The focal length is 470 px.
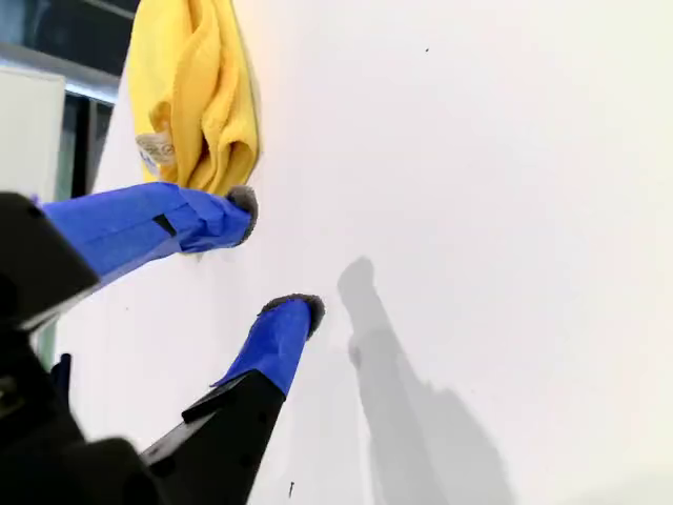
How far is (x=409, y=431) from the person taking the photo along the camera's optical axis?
16.0cm

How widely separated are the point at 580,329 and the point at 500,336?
0.023 metres

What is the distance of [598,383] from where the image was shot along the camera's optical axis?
117 mm

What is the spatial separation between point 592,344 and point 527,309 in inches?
0.74

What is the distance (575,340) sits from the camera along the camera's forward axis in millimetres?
122

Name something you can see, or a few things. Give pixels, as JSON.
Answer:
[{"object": "small white tag", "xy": [156, 150]}]

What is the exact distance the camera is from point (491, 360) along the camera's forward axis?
13.9 centimetres

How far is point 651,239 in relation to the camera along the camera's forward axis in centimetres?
11.1

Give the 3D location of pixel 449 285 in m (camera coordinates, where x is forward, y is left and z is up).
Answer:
(0.154, -0.035, -0.011)

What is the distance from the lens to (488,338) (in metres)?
0.141

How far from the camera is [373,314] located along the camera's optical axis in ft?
0.584

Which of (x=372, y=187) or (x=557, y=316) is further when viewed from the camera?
(x=372, y=187)

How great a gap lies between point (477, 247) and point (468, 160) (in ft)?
0.095

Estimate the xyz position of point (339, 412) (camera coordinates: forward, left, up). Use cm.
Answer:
(18.7, 0.0, -6.3)

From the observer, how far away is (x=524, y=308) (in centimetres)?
13.3
